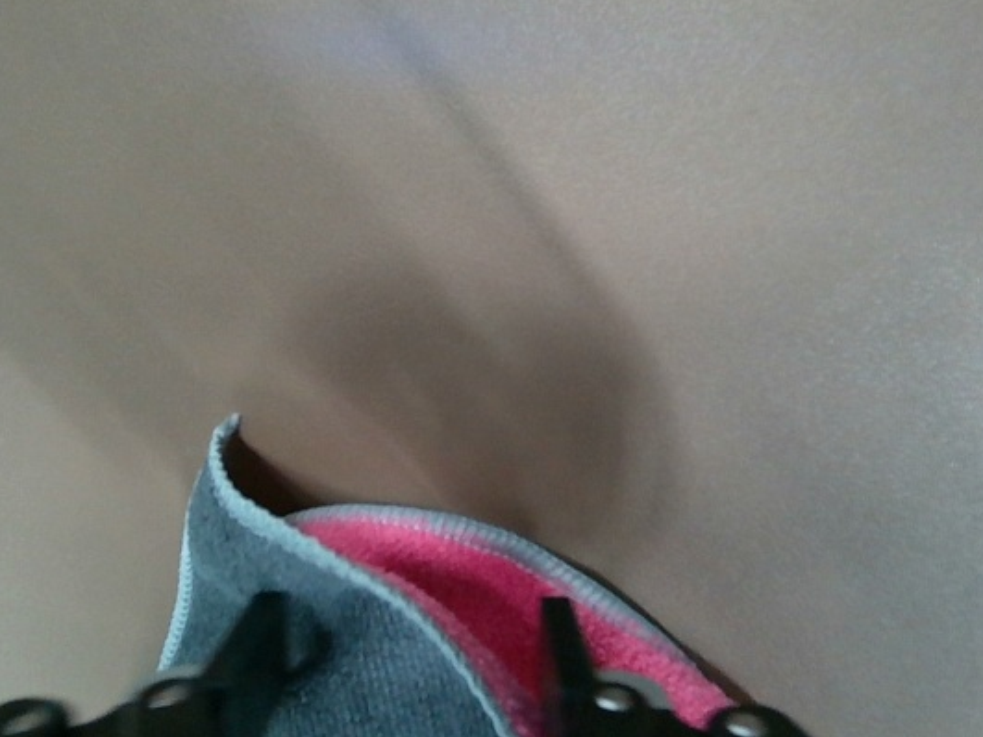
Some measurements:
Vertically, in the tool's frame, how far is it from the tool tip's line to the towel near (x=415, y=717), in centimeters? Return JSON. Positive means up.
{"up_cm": -0.7}
